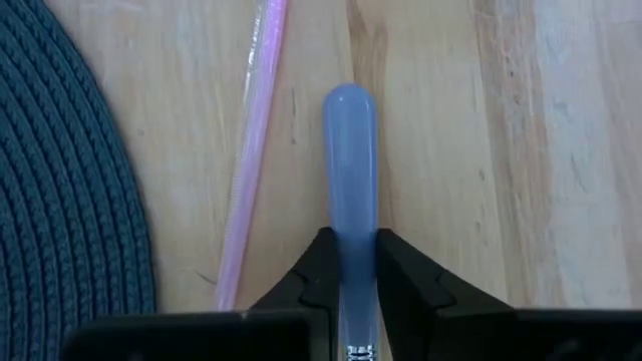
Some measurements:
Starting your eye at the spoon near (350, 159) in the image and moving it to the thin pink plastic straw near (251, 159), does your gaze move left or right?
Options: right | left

left

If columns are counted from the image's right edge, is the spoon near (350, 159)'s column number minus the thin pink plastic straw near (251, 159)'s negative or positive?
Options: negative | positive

negative

